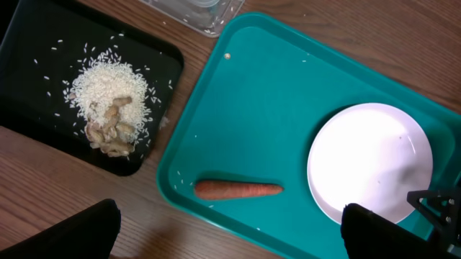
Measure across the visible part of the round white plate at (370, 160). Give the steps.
Actual span ~ 19.1 cm
Opposite edges: (307, 164), (432, 162)
Apparent span = sqrt((432 - 307)**2 + (164 - 162)**2) = 125 px
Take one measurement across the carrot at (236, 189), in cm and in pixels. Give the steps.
Actual span ~ 12.7 cm
Opposite edges: (194, 189), (282, 189)
Apparent span = 282 - 194 = 88 px
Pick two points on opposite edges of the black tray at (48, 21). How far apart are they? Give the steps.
Actual span ~ 20.1 cm
Opposite edges: (54, 146), (109, 16)
Apparent span = sqrt((109 - 54)**2 + (146 - 16)**2) = 141 px
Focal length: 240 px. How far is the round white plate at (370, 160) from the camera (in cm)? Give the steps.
Distance = focal length * actual span / apparent span = 240 * 19.1 / 125 = 36.7 cm
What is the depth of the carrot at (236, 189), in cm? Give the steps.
Distance = focal length * actual span / apparent span = 240 * 12.7 / 88 = 34.6 cm
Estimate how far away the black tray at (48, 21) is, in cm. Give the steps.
Distance = focal length * actual span / apparent span = 240 * 20.1 / 141 = 34.2 cm
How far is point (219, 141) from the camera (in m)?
0.346
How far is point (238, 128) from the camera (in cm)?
34.6
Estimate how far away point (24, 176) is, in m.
0.341
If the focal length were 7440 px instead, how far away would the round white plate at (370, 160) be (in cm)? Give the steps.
Distance = focal length * actual span / apparent span = 7440 * 19.1 / 125 = 1136.8 cm
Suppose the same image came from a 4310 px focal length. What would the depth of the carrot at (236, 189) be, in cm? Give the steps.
Distance = focal length * actual span / apparent span = 4310 * 12.7 / 88 = 622.0 cm
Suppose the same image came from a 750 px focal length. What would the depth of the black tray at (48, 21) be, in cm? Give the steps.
Distance = focal length * actual span / apparent span = 750 * 20.1 / 141 = 106.9 cm
